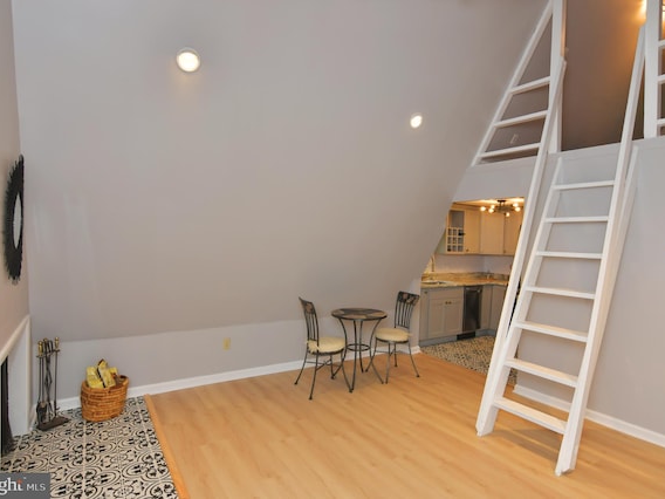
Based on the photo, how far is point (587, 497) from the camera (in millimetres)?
2339

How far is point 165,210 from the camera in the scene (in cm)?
308

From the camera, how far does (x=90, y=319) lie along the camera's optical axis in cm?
353

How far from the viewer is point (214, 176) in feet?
9.88

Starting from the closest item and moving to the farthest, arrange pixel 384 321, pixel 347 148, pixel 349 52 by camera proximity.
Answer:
pixel 349 52
pixel 347 148
pixel 384 321

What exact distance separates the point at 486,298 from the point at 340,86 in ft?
14.7

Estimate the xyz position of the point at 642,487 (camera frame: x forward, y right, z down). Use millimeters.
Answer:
(2431, 1863, 1433)

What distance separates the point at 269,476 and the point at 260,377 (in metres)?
1.85

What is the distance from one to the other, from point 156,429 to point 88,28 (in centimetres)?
268

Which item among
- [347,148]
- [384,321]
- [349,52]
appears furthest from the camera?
[384,321]

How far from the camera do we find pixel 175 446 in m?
2.92

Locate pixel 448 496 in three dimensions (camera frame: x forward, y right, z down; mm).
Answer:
(2355, 671, 1415)

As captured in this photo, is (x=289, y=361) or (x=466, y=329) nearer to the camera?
(x=289, y=361)

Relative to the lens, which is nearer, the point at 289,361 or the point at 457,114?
the point at 457,114

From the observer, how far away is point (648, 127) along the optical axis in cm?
302

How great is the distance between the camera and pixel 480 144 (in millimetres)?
4126

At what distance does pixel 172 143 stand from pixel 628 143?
3.19 m

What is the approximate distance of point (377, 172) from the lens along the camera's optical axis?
12.0ft

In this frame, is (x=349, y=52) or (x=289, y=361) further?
(x=289, y=361)

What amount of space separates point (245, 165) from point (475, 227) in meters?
4.53

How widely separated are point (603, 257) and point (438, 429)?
68.6 inches

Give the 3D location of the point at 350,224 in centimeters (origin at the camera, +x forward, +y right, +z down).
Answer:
(397, 18, -24)

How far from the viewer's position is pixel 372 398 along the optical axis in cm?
382
